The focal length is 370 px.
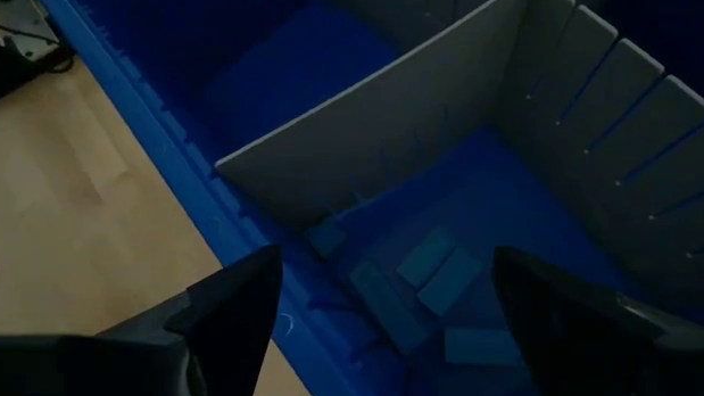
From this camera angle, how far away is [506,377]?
31.8 centimetres

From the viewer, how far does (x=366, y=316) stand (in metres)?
0.330

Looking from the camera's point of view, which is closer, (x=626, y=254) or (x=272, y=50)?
(x=626, y=254)

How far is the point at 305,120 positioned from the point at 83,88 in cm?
45.9

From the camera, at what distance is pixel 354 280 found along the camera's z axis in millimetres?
356

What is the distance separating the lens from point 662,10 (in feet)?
1.142

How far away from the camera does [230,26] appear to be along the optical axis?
1.469 ft

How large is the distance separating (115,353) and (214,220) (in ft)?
0.528

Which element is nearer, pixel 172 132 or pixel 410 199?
pixel 172 132

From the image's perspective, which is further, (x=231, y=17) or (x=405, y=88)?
(x=231, y=17)

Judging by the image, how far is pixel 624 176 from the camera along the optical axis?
0.266 meters

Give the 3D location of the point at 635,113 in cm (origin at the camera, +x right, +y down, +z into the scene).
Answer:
(17.7, -5.3, 22.9)

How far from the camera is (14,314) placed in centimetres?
38.8

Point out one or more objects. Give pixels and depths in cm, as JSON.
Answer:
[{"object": "grey divider wall", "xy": [372, 121], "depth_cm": 26.3}]

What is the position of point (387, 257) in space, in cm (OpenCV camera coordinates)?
(3.5, 6.0, 36.9)

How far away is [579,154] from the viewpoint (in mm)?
298

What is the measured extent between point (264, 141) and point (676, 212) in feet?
0.895

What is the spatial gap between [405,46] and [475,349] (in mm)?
327
